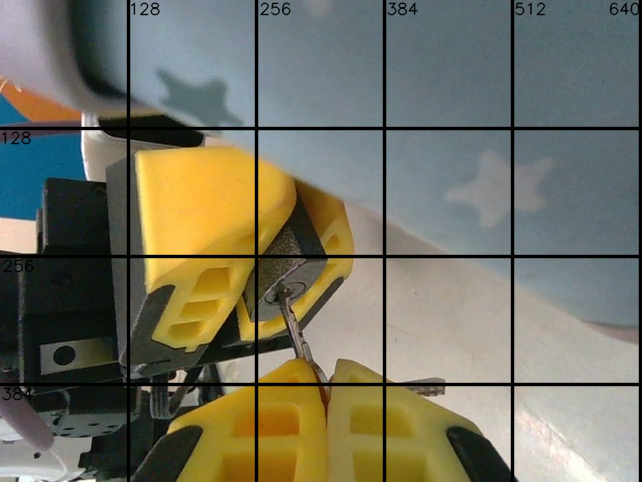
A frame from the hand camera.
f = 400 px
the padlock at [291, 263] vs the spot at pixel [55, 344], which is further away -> The spot at pixel [55, 344] is further away.
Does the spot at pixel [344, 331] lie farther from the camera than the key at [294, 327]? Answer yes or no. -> yes
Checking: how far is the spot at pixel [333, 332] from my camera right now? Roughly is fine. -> I'd estimate 250 millimeters.
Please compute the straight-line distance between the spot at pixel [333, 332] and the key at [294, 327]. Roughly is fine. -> That's roughly 154 millimeters.
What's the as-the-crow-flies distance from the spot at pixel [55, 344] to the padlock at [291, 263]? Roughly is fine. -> Straight line: 88 millimeters.
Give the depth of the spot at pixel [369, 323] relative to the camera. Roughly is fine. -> The spot at pixel [369, 323] sits about 215 millimeters away.
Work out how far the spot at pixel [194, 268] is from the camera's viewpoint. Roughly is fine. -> It's about 86 millimeters away.
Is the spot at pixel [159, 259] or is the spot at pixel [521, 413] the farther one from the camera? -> I'd go with the spot at pixel [521, 413].
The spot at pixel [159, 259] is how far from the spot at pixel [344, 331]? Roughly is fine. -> About 170 millimeters, straight-line.
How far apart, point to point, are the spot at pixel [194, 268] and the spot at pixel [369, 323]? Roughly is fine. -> Estimated: 145 millimeters.
